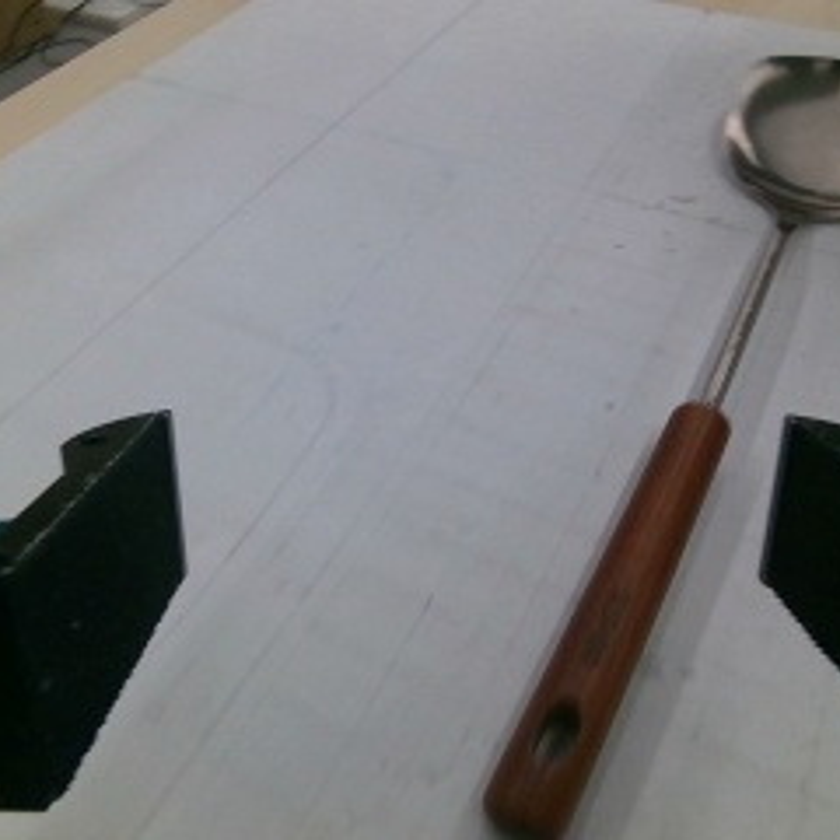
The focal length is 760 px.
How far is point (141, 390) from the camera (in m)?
0.259
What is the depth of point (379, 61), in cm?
41.7
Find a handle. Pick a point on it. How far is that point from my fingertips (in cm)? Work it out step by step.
Where the fingertips would meet: at (464, 470), depth ≈ 11.4 cm
Handle: at (540, 778), depth ≈ 15.8 cm
Ahead = object depth − fingertip depth = 15.8 − 11.4 = 4.4 cm
Right of the fingertips ≈ 2.0 cm
Down from the fingertips ≈ 6.7 cm
Straight-line distance = √(ahead² + right² + down²) = √(4.4² + 2.0² + 6.7²) = 8.3 cm
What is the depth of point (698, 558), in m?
0.209
